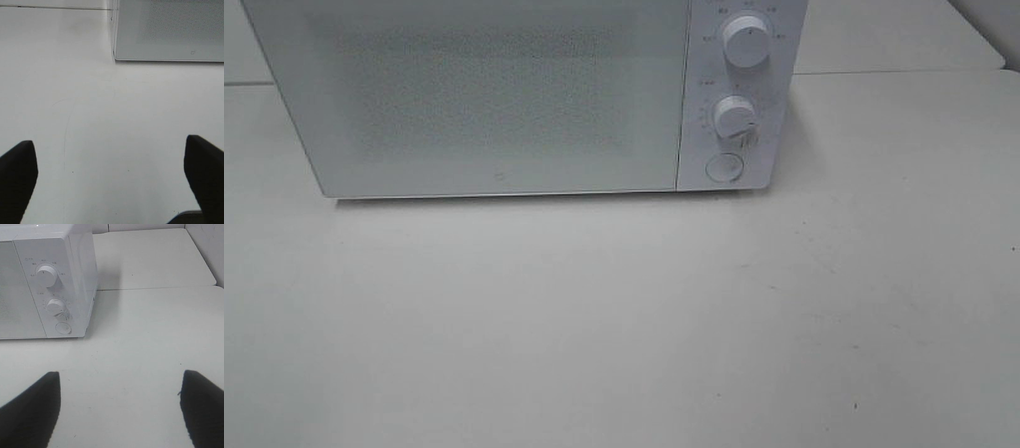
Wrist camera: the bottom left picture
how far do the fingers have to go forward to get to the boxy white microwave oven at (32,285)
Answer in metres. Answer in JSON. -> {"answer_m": 0.372}
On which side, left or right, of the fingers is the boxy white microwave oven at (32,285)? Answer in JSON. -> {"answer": "left"}
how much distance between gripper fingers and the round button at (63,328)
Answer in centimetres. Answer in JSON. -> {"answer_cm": 44.3}
